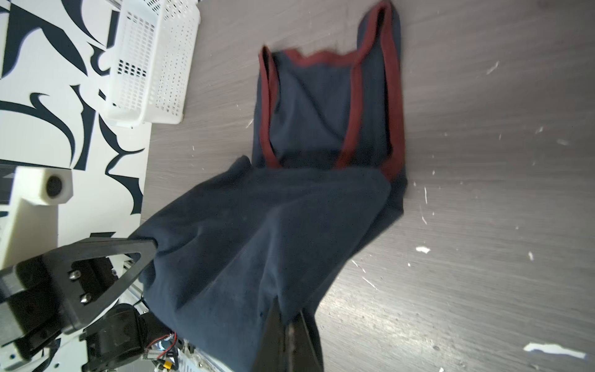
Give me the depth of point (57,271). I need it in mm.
173 millimeters

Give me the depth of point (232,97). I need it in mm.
453 millimeters

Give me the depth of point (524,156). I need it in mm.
193 millimeters

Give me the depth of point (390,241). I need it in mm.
253 millimeters

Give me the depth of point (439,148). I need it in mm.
231 millimeters

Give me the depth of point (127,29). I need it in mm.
618 millimeters

